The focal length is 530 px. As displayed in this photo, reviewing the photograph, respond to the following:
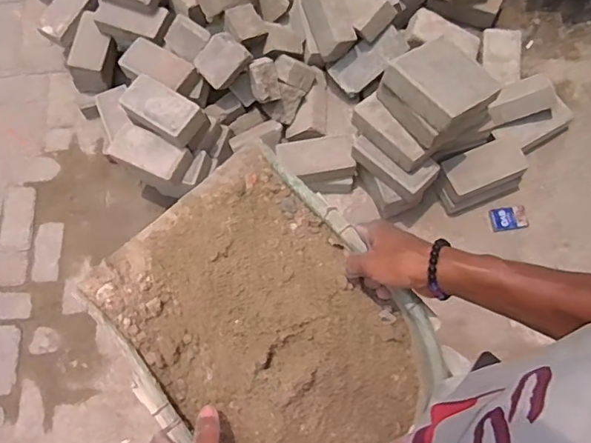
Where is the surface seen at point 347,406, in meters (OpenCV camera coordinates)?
(0.051, 0.188, 0.546)

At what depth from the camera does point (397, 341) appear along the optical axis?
589 mm

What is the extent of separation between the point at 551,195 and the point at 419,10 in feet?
2.07

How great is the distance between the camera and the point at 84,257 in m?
1.48

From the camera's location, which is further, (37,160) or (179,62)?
(37,160)

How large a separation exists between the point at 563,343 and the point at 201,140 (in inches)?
45.94

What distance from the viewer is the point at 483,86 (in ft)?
4.00

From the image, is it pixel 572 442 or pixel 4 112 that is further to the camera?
pixel 4 112

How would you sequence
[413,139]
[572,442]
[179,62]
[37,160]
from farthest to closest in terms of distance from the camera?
[37,160], [179,62], [413,139], [572,442]

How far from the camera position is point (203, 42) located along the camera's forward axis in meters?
1.38

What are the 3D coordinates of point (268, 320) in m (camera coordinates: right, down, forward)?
(-0.028, 0.100, 0.536)

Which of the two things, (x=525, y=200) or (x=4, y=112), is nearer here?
(x=525, y=200)

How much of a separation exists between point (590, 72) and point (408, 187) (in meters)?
0.64

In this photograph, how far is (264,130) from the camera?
1.48 m

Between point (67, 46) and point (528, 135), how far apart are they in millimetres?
1323

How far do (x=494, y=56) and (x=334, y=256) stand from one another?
118.4cm

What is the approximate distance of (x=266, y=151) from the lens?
0.63 meters

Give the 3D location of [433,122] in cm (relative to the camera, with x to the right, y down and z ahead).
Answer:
(30.2, -21.9, 119.7)

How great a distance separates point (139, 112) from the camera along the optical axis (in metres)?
1.30

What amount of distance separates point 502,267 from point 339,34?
1.04m

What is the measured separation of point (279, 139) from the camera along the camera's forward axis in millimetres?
1483

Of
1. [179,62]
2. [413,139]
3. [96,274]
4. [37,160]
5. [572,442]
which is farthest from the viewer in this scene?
[37,160]

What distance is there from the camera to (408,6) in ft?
5.01
